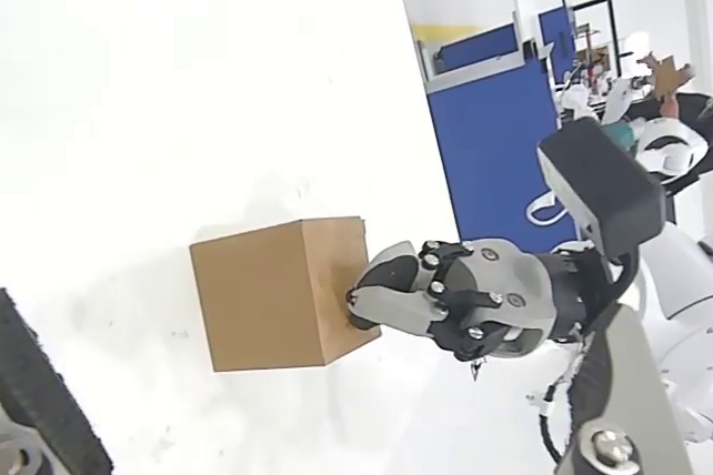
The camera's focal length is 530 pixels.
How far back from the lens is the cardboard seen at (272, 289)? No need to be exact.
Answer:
Roughly 30 cm.
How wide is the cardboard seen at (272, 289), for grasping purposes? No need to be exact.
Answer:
Around 9 cm across.
